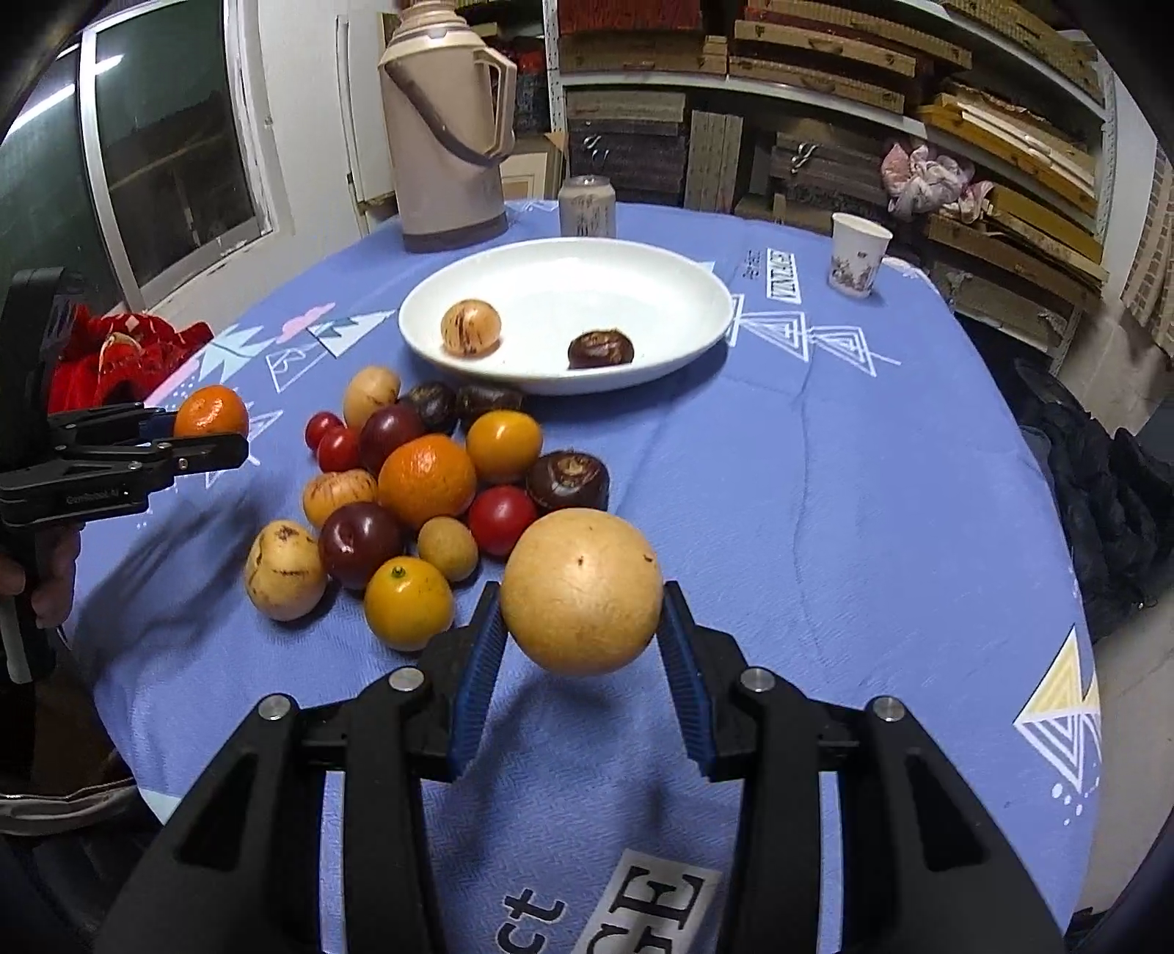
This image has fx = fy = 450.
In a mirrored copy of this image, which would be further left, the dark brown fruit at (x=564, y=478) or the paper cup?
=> the paper cup
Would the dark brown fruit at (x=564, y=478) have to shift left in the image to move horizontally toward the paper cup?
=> no
